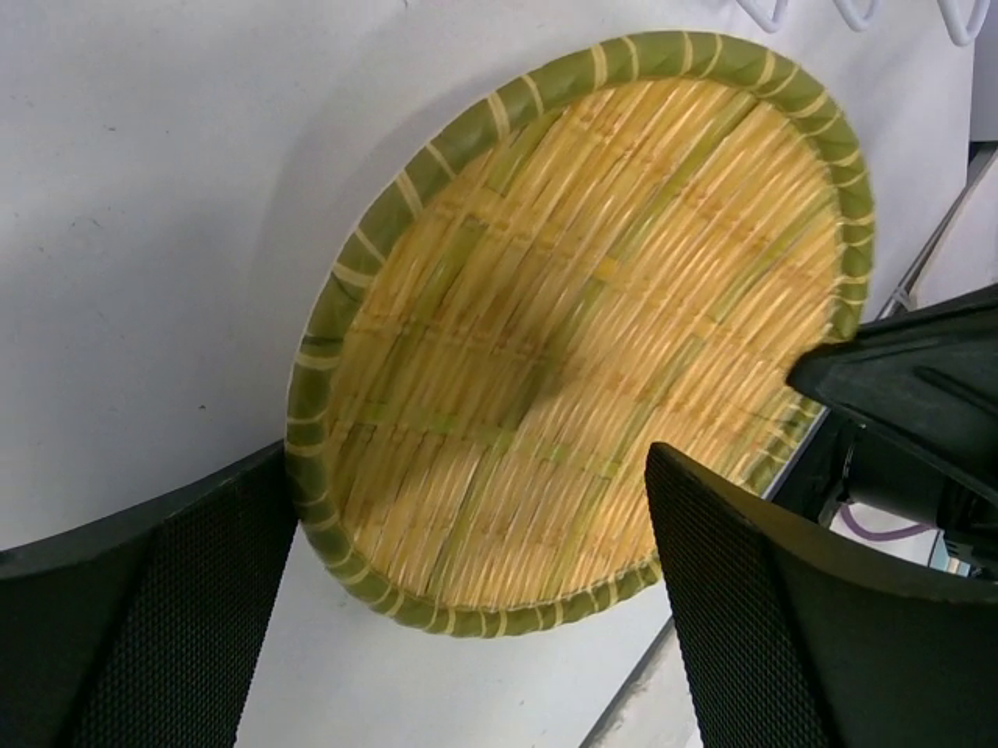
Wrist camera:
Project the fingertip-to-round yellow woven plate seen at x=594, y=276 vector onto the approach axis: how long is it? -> Approximately 0.043 meters.
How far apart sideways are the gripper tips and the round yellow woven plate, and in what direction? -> Should be 0.031 meters right.
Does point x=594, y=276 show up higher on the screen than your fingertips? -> Yes.
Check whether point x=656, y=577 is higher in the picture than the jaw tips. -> No.
